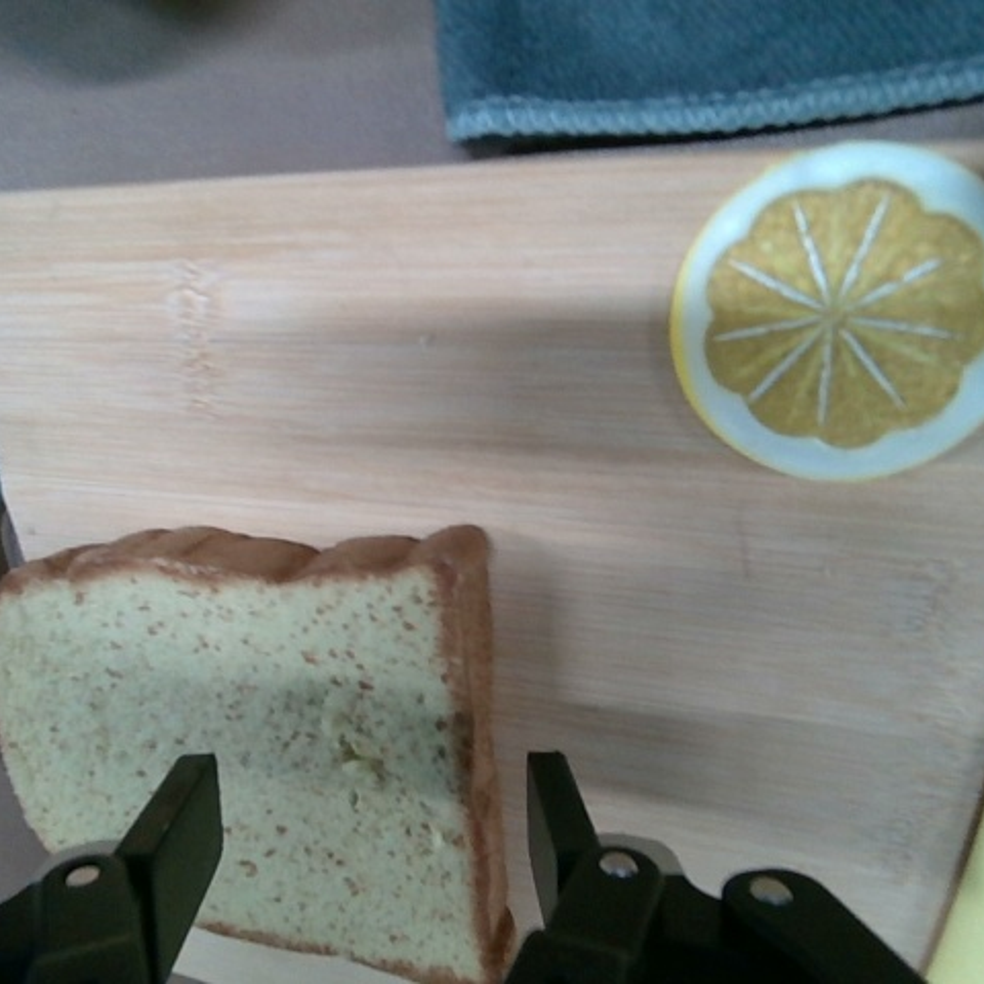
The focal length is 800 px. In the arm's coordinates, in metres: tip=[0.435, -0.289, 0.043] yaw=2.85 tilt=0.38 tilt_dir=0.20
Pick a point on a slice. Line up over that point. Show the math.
Slice: at (331, 671)
Spot straight below the gripper: (400, 740)
Gap right in the image ~ -0.017 m
Gap up in the image ~ 0.015 m
Image right, in the arm's axes = (cos(yaw), sin(yaw)) = (cos(2.85), sin(2.85)) = (-0.958, 0.287)
Image up, in the arm's axes = (-sin(yaw), cos(yaw)) = (-0.287, -0.958)
Move = gap right * image right + gap up * image up = -0.017 * (-0.958, 0.287) + 0.015 * (-0.287, -0.958) = (0.012, -0.019) m
Goal = tip + move = (0.435, -0.289) + (0.012, -0.019) = (0.447, -0.308) m
Length of the move = sqrt(0.012**2 + (-0.019)**2) = 0.022 m
Already lined up (within 0.02 m)? 0.022 >= 0.02, so no
